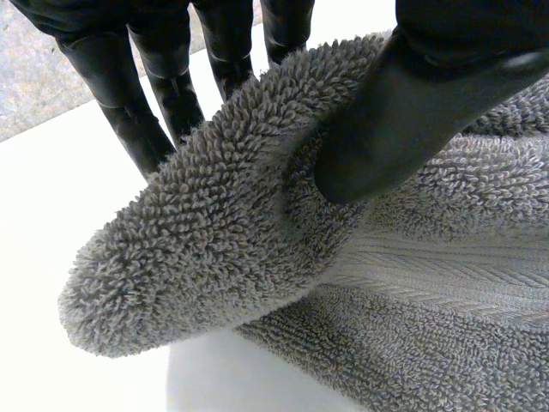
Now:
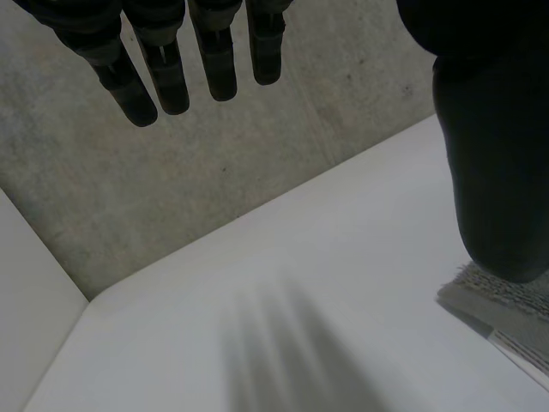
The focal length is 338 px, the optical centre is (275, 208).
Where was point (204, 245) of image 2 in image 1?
[37, 134]
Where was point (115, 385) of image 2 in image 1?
out of view
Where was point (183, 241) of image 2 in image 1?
[12, 130]
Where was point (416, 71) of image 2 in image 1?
out of view
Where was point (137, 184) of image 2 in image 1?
out of view
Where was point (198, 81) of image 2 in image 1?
out of view
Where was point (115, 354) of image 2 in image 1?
out of view
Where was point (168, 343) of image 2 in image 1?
out of view
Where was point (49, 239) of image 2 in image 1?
out of view
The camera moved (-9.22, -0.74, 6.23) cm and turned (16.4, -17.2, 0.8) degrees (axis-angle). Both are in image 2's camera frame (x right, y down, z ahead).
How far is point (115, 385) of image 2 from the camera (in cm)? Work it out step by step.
In image 1: out of view, so can't triangulate
Estimated depth ≈ 36.3 cm
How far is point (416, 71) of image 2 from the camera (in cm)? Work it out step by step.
In image 1: out of view, so can't triangulate
Estimated depth ≈ 70.4 cm
